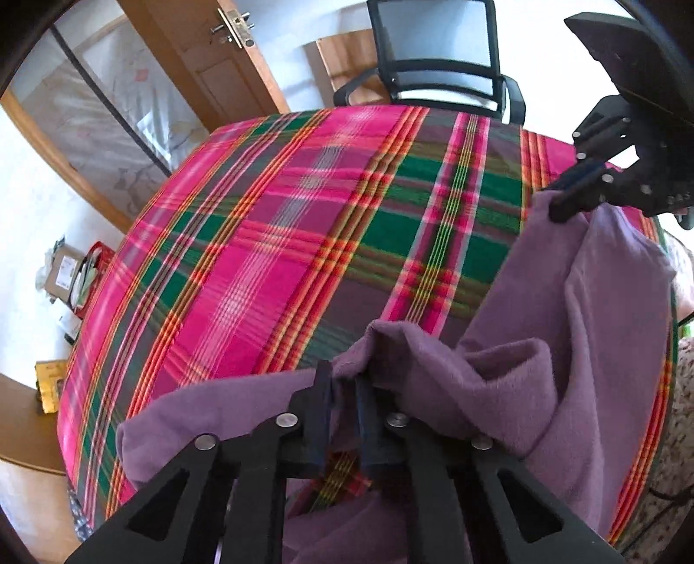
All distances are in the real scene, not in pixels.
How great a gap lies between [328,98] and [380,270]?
1.28 metres

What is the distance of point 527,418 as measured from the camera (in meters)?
0.06

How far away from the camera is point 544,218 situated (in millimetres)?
127

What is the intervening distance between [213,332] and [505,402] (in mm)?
209

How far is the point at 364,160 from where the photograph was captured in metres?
0.24

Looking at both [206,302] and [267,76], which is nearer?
[206,302]

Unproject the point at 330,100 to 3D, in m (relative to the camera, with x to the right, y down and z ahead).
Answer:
(-0.079, -0.964, 1.046)

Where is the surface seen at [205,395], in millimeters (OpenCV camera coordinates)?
(-86, 59, 140)

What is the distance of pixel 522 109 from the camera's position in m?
0.44

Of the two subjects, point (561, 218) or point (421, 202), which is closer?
point (561, 218)

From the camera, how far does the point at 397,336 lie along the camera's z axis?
10.1 cm

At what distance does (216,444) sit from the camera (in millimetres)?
61

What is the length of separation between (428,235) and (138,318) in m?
0.32

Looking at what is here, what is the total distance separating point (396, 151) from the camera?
9.24 inches

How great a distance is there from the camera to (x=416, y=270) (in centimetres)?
17.7

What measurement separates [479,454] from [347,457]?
0.331ft

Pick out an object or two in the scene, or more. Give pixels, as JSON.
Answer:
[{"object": "purple fleece garment", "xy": [564, 347]}, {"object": "black mesh office chair", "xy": [434, 57]}, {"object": "wooden door", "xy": [208, 65]}]

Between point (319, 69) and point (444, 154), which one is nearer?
point (444, 154)
